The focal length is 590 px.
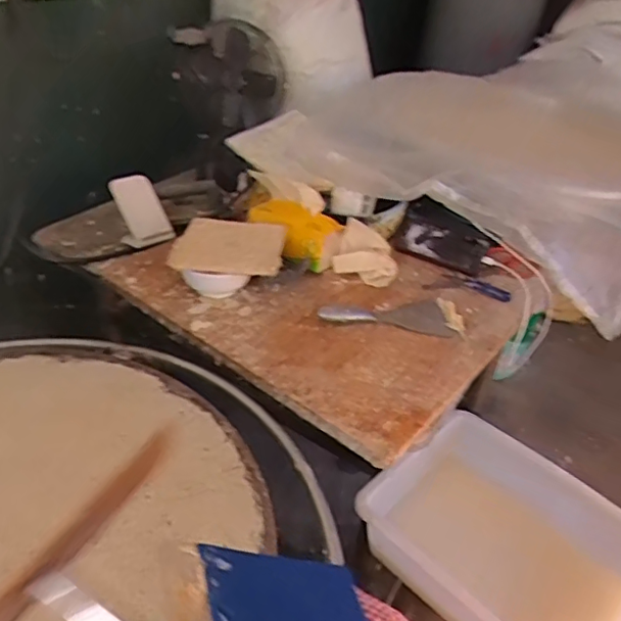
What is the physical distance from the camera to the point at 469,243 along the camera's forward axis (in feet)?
3.53

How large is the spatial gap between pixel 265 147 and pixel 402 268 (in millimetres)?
392

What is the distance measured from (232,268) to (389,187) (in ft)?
1.06

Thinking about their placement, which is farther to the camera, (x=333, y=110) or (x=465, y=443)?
(x=333, y=110)

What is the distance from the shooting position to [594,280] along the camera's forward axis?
1.00m

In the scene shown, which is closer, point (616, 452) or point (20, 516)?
point (20, 516)

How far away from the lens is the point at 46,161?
1110 mm

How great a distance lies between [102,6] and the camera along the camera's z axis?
104.3 centimetres

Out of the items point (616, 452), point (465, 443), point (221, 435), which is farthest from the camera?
point (616, 452)

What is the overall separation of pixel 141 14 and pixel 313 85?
16.20 inches

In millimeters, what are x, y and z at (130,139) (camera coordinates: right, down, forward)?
(-384, -365, 1252)

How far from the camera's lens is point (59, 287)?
1.26m

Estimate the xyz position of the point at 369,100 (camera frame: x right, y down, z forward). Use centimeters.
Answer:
(13.9, -49.9, 139.4)

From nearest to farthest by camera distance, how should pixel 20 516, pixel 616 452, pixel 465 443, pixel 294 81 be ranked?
pixel 20 516 < pixel 465 443 < pixel 294 81 < pixel 616 452

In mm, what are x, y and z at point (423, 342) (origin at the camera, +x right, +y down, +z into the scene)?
(169, 48, 880)

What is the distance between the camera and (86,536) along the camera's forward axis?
380 millimetres

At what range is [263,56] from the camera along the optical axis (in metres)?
1.31

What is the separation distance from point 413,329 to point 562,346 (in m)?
1.04

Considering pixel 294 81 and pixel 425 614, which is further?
pixel 294 81

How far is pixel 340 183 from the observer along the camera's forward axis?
1.05m

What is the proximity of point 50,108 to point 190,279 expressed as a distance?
0.52 metres

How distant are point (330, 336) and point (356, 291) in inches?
5.12

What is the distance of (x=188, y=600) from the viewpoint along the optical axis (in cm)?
33.8
